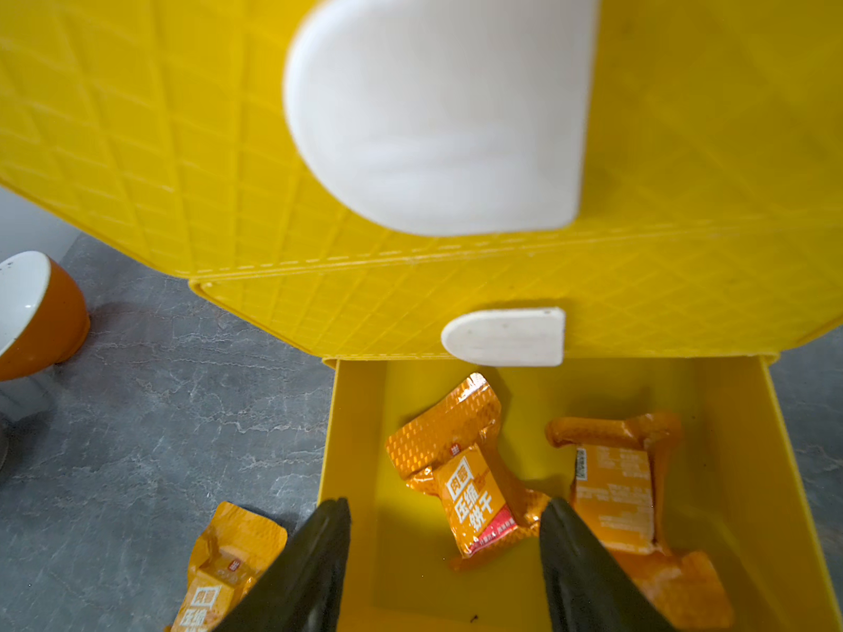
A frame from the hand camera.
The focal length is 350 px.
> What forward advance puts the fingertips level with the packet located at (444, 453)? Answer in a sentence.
Only counting the approach direction, the packet located at (444, 453) is forward of the fingertip plane by 8.5 centimetres.
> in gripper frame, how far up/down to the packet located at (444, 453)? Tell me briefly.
You'd move 6.8 centimetres down.
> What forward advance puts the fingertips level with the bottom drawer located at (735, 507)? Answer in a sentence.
Only counting the approach direction, the bottom drawer located at (735, 507) is forward of the fingertip plane by 4.2 centimetres.
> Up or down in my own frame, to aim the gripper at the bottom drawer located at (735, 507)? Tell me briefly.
You'd move down.
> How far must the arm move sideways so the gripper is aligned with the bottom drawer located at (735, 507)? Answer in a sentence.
For the fingers to line up with the bottom drawer located at (735, 507), the hand should shift 12.8 centimetres to the right.
